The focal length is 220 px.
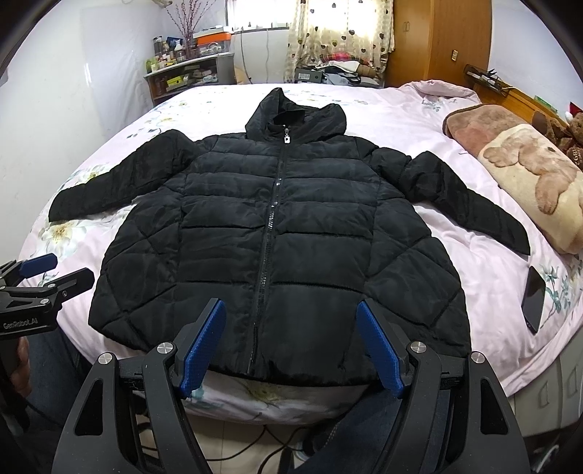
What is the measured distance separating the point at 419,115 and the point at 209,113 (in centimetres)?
88.0

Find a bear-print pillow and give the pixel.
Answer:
(528,175)

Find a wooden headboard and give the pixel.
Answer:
[513,93]

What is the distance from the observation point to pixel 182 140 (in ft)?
1.253

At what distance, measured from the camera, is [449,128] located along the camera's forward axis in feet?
2.053

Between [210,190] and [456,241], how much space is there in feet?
1.430

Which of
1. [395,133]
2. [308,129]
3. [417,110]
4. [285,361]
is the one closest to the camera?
[285,361]

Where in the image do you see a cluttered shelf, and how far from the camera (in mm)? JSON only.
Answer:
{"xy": [186, 73], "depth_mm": 1367}

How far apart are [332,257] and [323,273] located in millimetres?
25

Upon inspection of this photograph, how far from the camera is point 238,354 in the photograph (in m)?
0.187

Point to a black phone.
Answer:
(534, 299)

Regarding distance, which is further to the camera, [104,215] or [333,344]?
[104,215]

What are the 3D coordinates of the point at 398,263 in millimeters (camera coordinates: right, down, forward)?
(131, 23, 246)

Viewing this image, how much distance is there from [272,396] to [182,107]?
1.036 metres

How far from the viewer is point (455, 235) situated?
0.328 m

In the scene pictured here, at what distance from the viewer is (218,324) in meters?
0.107

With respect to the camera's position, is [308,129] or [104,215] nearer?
[104,215]

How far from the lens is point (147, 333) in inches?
7.88

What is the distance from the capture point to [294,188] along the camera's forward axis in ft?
1.182

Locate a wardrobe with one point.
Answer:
[437, 40]

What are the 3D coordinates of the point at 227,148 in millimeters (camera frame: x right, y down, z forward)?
(-134, -208, 447)

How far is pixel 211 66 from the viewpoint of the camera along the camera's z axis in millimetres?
1327
